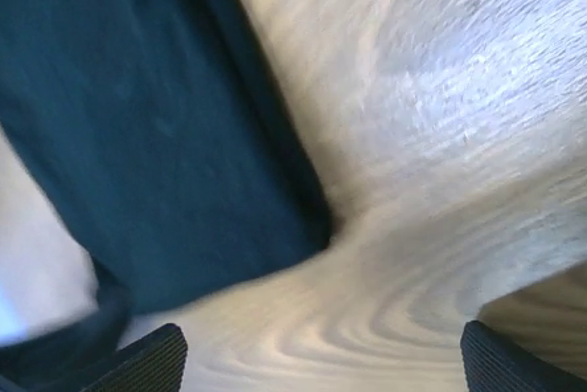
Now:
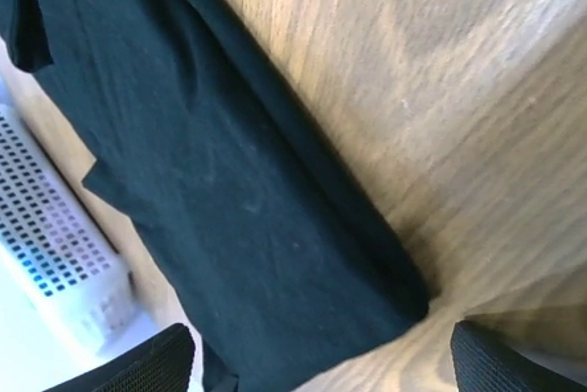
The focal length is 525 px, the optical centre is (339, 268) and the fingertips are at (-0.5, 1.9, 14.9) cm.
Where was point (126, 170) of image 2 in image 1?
[10, 63]
